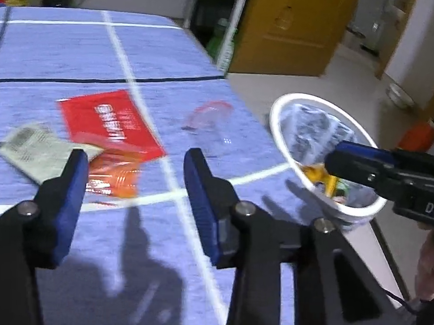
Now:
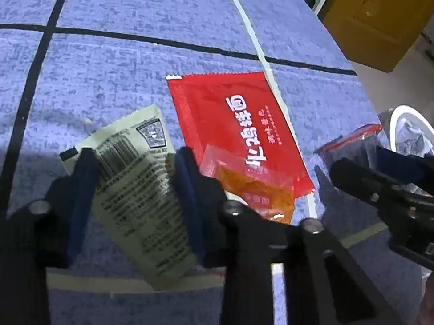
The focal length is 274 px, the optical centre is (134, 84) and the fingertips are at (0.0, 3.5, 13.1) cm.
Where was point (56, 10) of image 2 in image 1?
out of view
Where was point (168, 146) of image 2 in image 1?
[55, 134]
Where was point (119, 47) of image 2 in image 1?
[29, 86]
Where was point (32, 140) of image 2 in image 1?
out of view
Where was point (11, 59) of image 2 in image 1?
out of view
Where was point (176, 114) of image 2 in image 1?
[63, 119]
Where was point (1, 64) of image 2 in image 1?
out of view
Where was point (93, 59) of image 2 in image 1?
[13, 95]
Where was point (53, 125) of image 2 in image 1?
out of view
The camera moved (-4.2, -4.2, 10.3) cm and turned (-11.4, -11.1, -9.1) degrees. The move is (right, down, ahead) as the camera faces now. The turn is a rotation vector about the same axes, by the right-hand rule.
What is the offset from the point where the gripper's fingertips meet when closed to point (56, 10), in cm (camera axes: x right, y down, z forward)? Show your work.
Match in image 1: out of view, so can't triangulate
Depth ≈ 20.0 cm
Right of the camera ≈ -6.0 cm
Down from the camera ≈ -5.7 cm
Offset = (right, down, depth) - fingertips = (-6.0, -5.7, 20.0) - (0.0, 3.5, 13.1) = (-6.0, -9.2, 6.9) cm
If I closed now, would that point be between the fingertips? no
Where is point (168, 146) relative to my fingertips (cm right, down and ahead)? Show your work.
Match in image 1: (55, 134)
Lens distortion: small
Without the rotation = (55, 134) rotated by (11.4, 11.1, 9.1) degrees = (108, 70)
Shift in y = 70 - 146 = -76 px
Pixels from centre = 70 - 84 = -14 px
Depth = (focal length * move down - pixels from centre * move ahead) / shift = (274 * (-4.2) - (-14) * 10.3) / (-76) = (-1150.8 - (-144.2)) / (-76) = -1006.6 / (-76) = 13.2 cm
Right of the camera = (x - centre x) * depth / focal length = (168 - 134) * 13.2 / 274 = 1.6 cm
Down from the camera = (y - centre y) * depth / focal length = (146 - 84) * 13.2 / 274 = 3.0 cm
Offset = (right, down, depth) - fingertips = (1.6, 3.0, 13.2) - (0.0, 3.5, 13.1) = (1.6, -0.5, 0.1) cm
If I closed now, would that point be between the fingertips? yes
